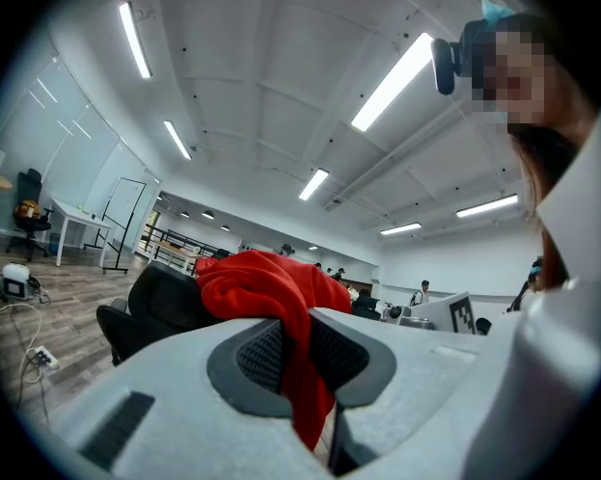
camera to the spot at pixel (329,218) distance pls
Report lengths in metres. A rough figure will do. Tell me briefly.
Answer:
In camera coordinates, the spot at pixel (329,218) has a depth of 5.04 m.
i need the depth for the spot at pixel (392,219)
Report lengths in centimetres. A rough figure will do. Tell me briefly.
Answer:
The spot at pixel (392,219) has a depth from the camera of 427 cm.
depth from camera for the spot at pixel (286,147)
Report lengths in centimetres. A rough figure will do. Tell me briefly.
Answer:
In camera coordinates, the spot at pixel (286,147) has a depth of 310 cm.
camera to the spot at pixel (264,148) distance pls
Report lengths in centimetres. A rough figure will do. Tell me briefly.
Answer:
Looking through the camera, the spot at pixel (264,148) is about 326 cm away.
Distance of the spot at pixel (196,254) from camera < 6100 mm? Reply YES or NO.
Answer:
YES.
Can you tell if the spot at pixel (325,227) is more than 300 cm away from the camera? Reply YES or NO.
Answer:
YES.
